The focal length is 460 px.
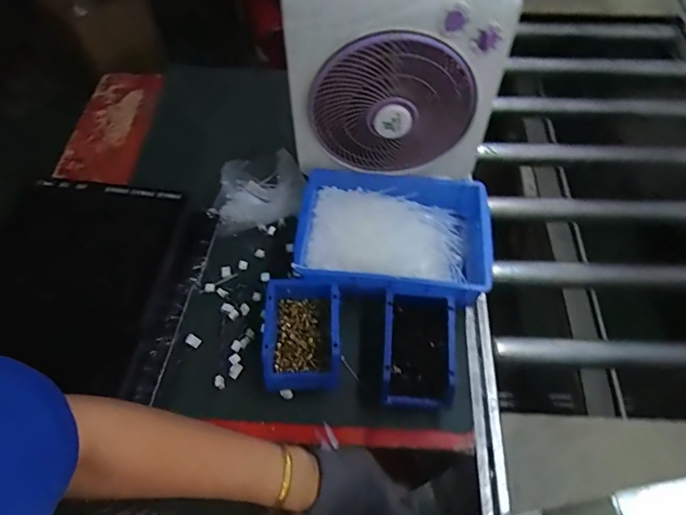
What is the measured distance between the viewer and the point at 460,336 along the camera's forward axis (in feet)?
2.460

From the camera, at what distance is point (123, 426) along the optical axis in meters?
0.367

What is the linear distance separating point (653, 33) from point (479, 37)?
92.6 cm

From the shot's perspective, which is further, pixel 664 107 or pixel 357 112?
pixel 664 107

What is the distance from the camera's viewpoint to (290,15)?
0.634 meters

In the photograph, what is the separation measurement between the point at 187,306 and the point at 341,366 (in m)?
0.256

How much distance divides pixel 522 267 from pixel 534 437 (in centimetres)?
29.9

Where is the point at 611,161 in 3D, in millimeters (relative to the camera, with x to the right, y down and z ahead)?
(615, -220, 1053)

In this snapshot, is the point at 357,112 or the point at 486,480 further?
the point at 357,112

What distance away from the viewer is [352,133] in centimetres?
77.9

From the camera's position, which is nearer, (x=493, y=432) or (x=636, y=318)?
(x=493, y=432)

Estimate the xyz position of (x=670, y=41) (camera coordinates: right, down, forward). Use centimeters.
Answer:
(86.9, -57.4, 121.8)

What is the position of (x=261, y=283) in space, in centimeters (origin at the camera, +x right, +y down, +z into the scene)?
(-13.3, 4.3, 76.2)

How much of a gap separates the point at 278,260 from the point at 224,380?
22.4 cm

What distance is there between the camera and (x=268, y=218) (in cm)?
82.2

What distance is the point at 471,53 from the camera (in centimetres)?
66.2

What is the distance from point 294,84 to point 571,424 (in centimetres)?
65.5

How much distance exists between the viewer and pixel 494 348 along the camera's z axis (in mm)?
747

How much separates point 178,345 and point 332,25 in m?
0.516

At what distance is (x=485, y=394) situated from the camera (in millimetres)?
703

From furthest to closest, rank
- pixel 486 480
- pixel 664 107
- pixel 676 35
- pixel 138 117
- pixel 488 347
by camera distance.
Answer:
1. pixel 676 35
2. pixel 664 107
3. pixel 138 117
4. pixel 488 347
5. pixel 486 480

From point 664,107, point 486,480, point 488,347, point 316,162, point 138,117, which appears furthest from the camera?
point 664,107

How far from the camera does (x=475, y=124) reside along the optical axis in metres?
0.779
